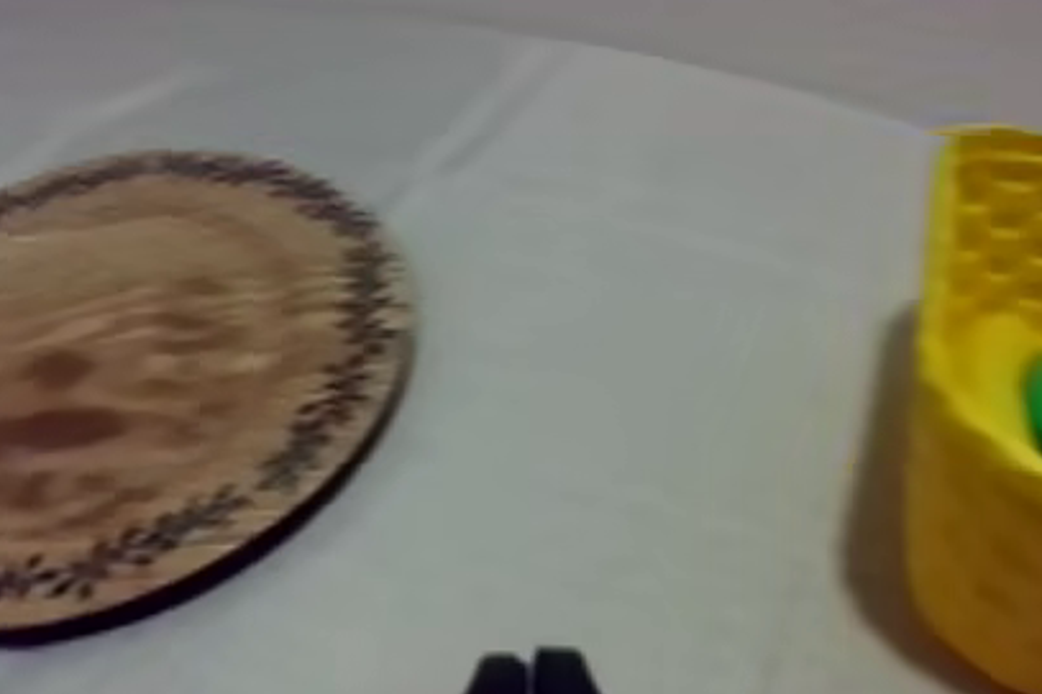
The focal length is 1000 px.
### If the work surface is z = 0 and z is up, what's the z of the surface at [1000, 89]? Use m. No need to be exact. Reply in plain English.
It's 0.04 m up.

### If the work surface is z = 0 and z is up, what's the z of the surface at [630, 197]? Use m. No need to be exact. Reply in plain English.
It's 0.00 m up.

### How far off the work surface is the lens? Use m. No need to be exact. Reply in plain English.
The camera is at 0.26 m.

